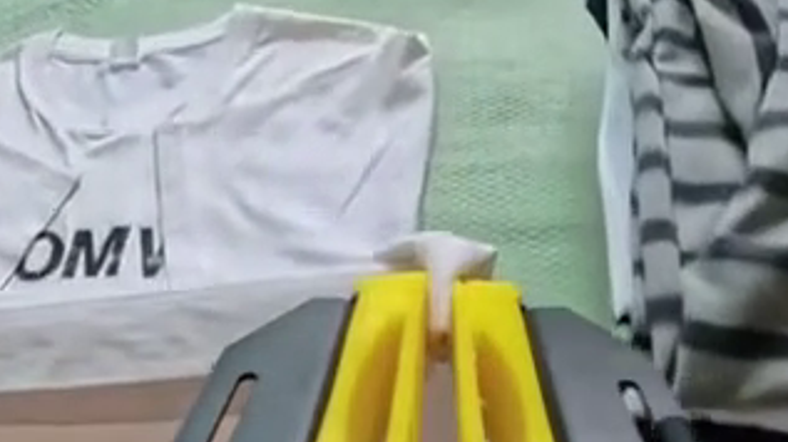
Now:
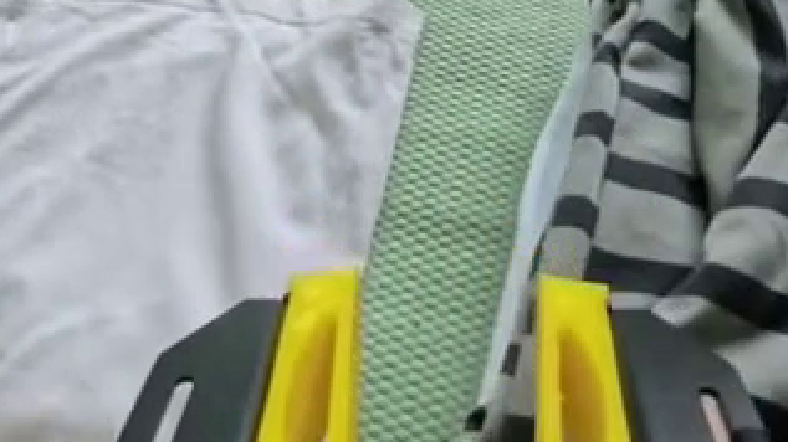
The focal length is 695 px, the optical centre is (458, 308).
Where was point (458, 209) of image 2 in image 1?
[533, 217]
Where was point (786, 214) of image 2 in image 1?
out of view
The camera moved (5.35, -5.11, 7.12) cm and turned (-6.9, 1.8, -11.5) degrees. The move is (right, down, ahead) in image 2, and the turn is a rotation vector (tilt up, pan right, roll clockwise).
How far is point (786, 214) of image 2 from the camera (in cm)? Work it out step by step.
Match in image 1: out of view, so can't triangulate
Depth by eye ≈ 20.0 cm
